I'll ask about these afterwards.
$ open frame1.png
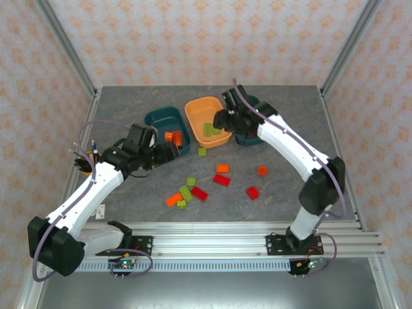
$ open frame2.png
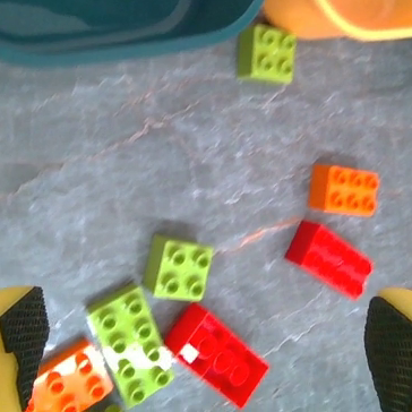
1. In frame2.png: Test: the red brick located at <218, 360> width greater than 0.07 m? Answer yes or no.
no
